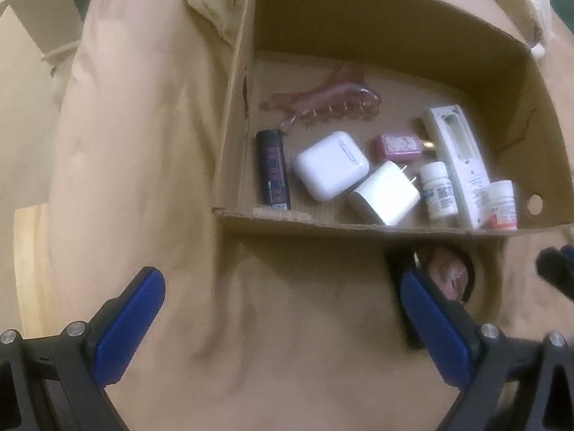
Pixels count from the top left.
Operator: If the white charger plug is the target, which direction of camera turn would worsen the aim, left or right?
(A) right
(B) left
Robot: B
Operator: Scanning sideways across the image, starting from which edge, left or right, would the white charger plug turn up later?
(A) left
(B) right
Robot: A
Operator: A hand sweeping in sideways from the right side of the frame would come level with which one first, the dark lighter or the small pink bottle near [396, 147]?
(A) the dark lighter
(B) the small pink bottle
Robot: B
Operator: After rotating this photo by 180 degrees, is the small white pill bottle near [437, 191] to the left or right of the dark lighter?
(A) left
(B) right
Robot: A
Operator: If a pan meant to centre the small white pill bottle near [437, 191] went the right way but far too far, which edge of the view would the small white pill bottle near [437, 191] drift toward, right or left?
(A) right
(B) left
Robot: B
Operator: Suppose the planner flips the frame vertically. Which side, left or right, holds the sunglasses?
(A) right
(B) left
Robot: A
